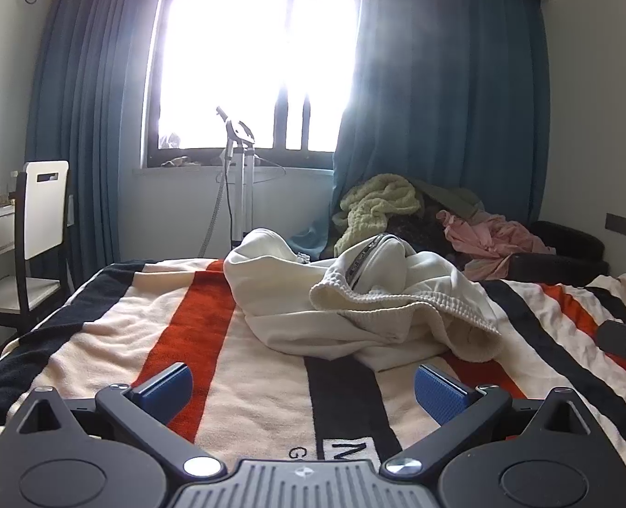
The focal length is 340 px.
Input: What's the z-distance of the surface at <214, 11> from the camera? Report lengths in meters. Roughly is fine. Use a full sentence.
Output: The surface at <214, 11> lies at roughly 1.7 m from the camera.
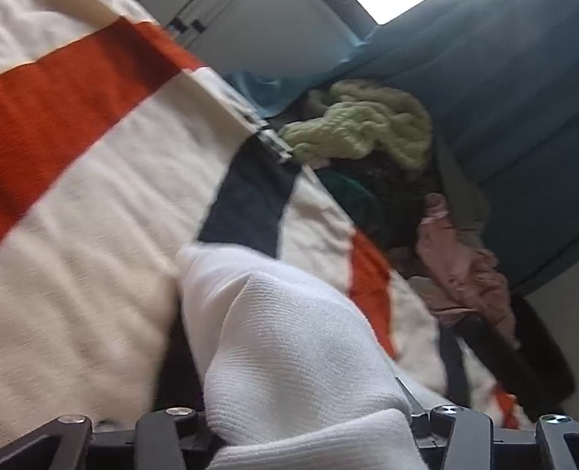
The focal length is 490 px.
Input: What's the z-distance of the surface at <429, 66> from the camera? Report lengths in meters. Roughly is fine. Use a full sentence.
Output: The surface at <429, 66> lies at roughly 1.6 m from the camera.
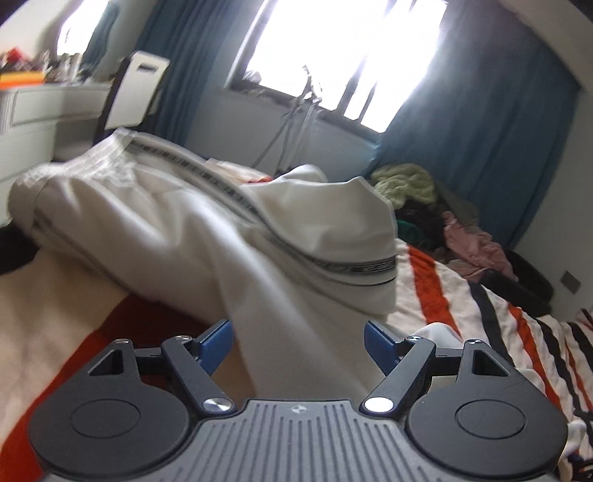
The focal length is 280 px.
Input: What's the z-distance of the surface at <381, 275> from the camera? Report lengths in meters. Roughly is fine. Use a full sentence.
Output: The surface at <381, 275> lies at roughly 0.3 m from the camera.
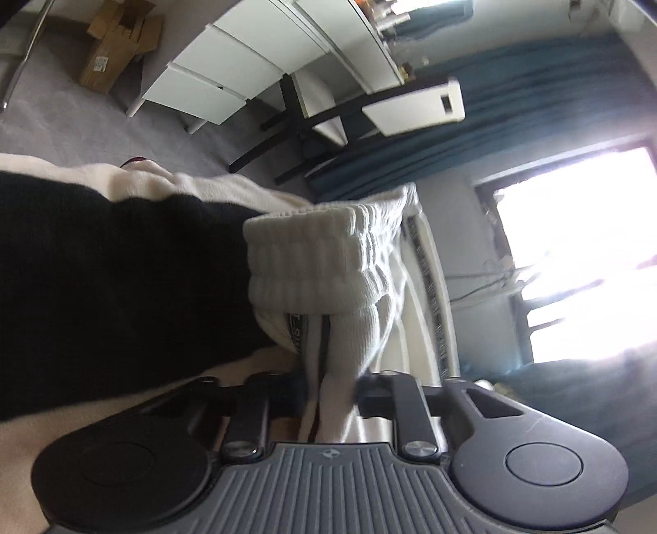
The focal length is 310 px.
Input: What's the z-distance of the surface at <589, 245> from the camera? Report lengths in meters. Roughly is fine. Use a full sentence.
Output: The surface at <589, 245> lies at roughly 1.4 m from the camera.
